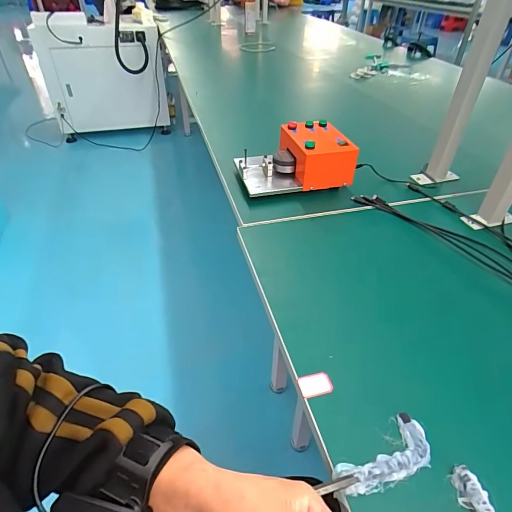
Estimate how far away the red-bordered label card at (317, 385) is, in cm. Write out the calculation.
Opposite edges: (299, 389), (331, 381)
True size: about 3.6 cm
Size in pixels = sqrt((331 - 299)^2 + (389 - 381)^2) = 33 px
Focal length: about 350 px
Depth = focal length * true size / size in pixels = 350 * 3.6 / 33 = 38.2 cm
